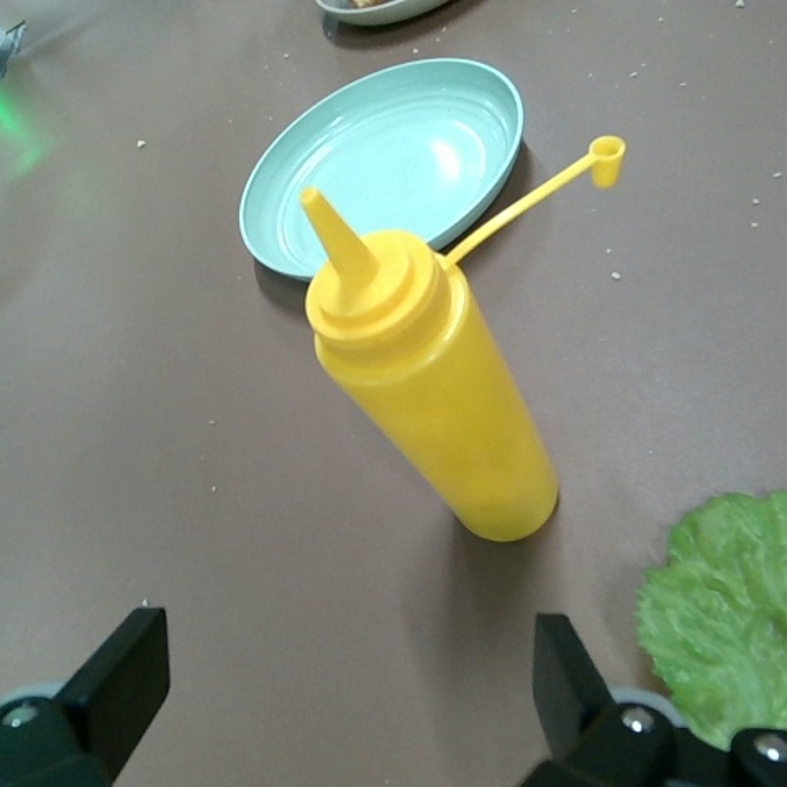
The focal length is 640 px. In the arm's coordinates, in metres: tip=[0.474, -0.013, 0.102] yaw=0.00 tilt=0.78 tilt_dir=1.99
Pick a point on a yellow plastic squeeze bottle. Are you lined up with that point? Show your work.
Yellow plastic squeeze bottle: at (404, 340)
Spot straight below the gripper: (475, 687)
Gap right in the picture ≈ 0.027 m (measured parallel to the ground, though from here the point appears left of the landing spot)
Gap up in the picture ≈ 0.061 m
Picture right, in the arm's axes = (cos(yaw), sin(yaw)) = (cos(0.00), sin(0.00)) = (1.000, 0.000)
Picture up, in the arm's axes = (-sin(yaw), cos(yaw)) = (0.000, 1.000)
Move = gap right * picture right + gap up * picture up = 0.027 * (1.000, 0.000) + 0.061 * (0.000, 1.000) = (0.027, 0.061) m
Target = tip + move = (0.474, -0.013) + (0.027, 0.061) = (0.501, 0.048) m
Distance to move = sqrt(0.027^2 + 0.061^2) = 0.067 m
Lined up (within 0.02 m)? 0.067 >= 0.02, so no
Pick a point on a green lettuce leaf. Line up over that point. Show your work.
Green lettuce leaf: at (779, 615)
Spot straight below the gripper: (475, 687)
Gap right in the picture ≈ 0.112 m
Gap up in the picture ≈ 0.014 m
Picture right, in the arm's axes = (cos(yaw), sin(yaw)) = (cos(0.00), sin(0.00)) = (1.000, 0.000)
Picture up, in the arm's axes = (-sin(yaw), cos(yaw)) = (0.000, 1.000)
Move = gap right * picture right + gap up * picture up = 0.112 * (1.000, 0.000) + 0.014 * (0.000, 1.000) = (0.112, 0.014) m
Target = tip + move = (0.474, -0.013) + (0.112, 0.014) = (0.586, 0.001) m
Distance to move = sqrt(0.112^2 + 0.014^2) = 0.113 m
Lined up to begin with (within 0.02 m)? 0.113 >= 0.02, so no
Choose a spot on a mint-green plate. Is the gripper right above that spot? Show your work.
Mint-green plate: at (412, 148)
Spot straight below the gripper: (475, 687)
Gap right in the picture ≈ -0.016 m
Gap up in the picture ≈ 0.342 m
Picture right, in the arm's axes = (cos(yaw), sin(yaw)) = (cos(0.00), sin(0.00)) = (1.000, 0.000)
Picture up, in the arm's axes = (-sin(yaw), cos(yaw)) = (0.000, 1.000)
Move = gap right * picture right + gap up * picture up = -0.016 * (1.000, 0.000) + 0.342 * (0.000, 1.000) = (-0.016, 0.342) m
Target = tip + move = (0.474, -0.013) + (-0.016, 0.342) = (0.458, 0.329) m
Distance to move = sqrt((-0.016)^2 + 0.342^2) = 0.342 m
Lined up (within 0.02 m)? 0.342 >= 0.02, so no
